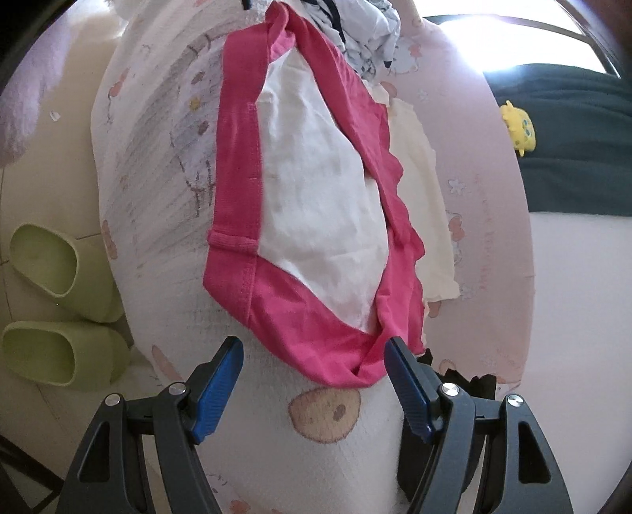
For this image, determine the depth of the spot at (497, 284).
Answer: approx. 51.4cm
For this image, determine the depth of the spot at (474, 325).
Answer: approx. 53.7cm
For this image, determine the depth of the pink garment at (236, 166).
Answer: approx. 10.6cm
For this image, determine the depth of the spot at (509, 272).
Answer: approx. 50.0cm
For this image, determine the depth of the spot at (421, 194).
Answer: approx. 49.3cm
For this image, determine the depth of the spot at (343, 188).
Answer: approx. 15.6cm
